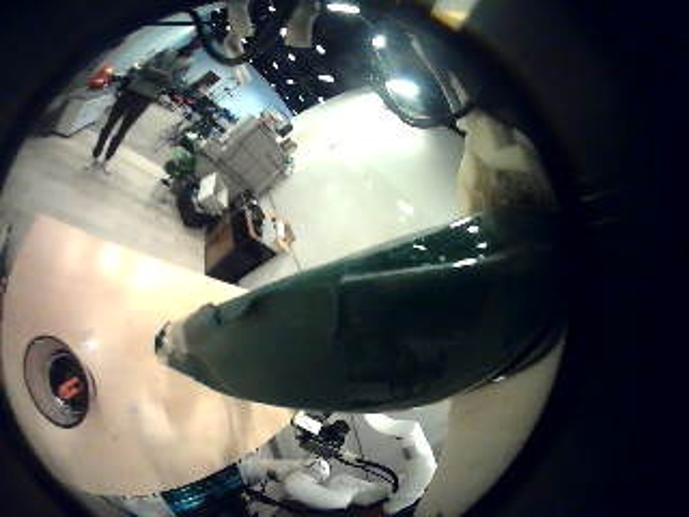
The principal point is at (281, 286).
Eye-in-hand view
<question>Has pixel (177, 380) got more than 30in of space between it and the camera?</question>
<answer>no</answer>
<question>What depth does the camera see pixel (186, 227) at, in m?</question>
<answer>I'd estimate 1.722m.</answer>
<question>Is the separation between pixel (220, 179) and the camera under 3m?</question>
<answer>yes</answer>
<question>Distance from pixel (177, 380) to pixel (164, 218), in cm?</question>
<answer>Roughly 178.9cm.</answer>
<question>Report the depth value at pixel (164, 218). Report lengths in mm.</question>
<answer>About 1465mm from the camera.</answer>
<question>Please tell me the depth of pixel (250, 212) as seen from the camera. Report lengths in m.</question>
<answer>Close to 1.632m.</answer>
